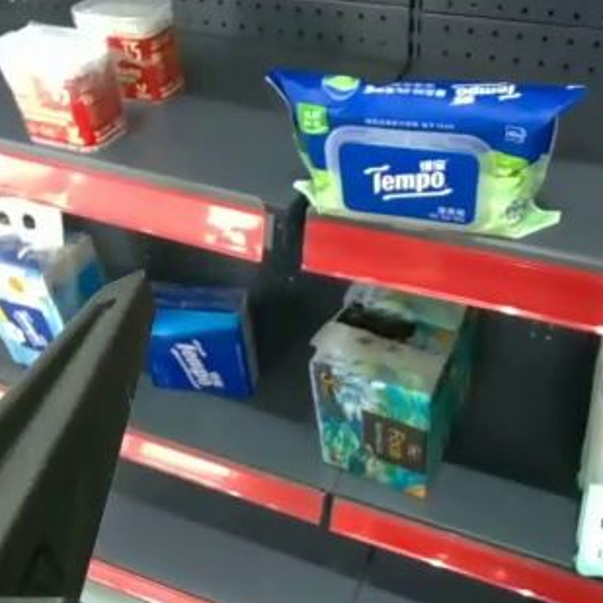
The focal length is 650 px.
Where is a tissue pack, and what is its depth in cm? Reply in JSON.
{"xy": [201, 352], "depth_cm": 78.1}
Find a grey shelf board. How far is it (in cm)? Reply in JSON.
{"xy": [205, 147], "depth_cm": 54.0}
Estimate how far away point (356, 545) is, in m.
1.03
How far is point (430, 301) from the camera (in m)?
0.70
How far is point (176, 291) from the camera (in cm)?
79.5
